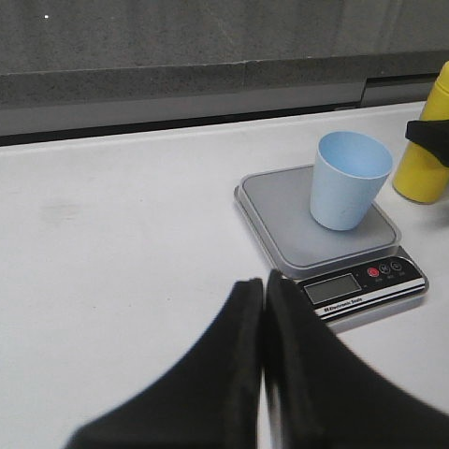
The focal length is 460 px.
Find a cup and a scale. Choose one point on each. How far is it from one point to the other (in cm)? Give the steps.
Cup: pixel (353, 163), depth ≈ 47.8 cm
Scale: pixel (357, 276), depth ≈ 45.8 cm
Offset across the image ≈ 11.5 cm
Depth offset = 47.8 - 45.8 = 2.0 cm
Total distance = sqrt(offset across the image^2 + depth offset^2) = sqrt(11.5^2 + 2.0^2) = 11.7 cm
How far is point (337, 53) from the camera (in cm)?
66.4
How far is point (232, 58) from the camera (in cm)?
60.7
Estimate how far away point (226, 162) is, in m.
0.602
